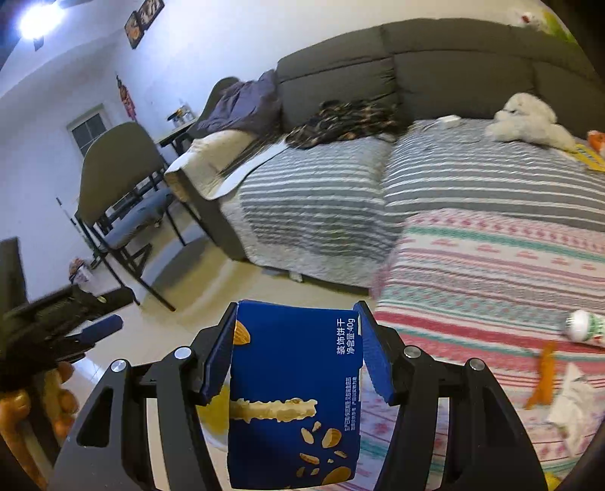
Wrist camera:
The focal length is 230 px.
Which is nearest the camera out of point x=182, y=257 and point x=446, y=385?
Point x=446, y=385, it seems.
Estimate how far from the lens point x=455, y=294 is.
Looks like 9.3 in.
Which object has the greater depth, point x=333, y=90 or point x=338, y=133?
The farther one is point x=333, y=90.
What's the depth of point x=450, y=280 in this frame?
Somewhere near 10.0 in.
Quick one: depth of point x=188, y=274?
Roughly 44.9 in.
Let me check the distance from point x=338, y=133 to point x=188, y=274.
Around 39.1 in.
